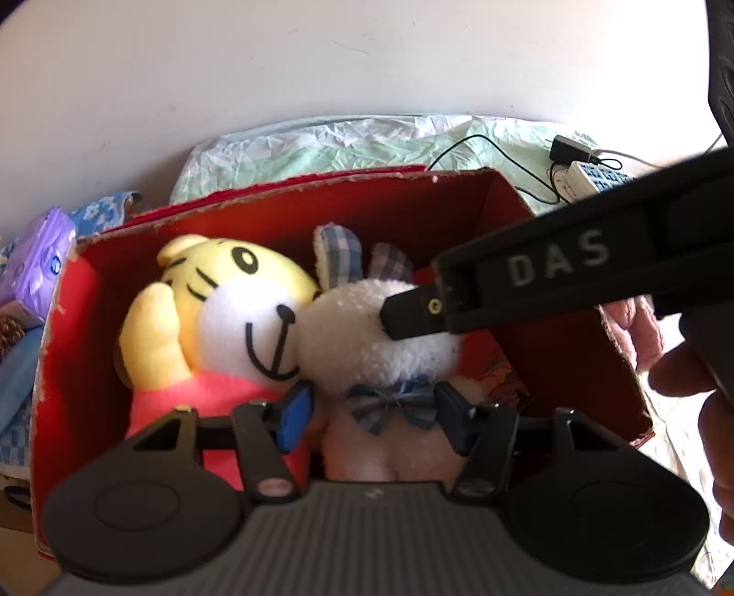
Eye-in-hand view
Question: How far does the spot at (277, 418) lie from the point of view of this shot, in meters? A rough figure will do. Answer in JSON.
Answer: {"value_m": 0.10}

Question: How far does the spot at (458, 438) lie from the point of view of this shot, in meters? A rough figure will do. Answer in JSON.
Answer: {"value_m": 0.10}

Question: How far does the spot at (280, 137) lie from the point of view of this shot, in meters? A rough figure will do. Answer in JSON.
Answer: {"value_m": 0.44}

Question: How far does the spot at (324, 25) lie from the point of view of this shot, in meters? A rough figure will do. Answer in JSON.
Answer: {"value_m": 0.35}

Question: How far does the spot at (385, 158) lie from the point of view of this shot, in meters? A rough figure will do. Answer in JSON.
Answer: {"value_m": 0.43}

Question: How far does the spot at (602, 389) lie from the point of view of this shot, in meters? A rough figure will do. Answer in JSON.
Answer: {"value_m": 0.15}

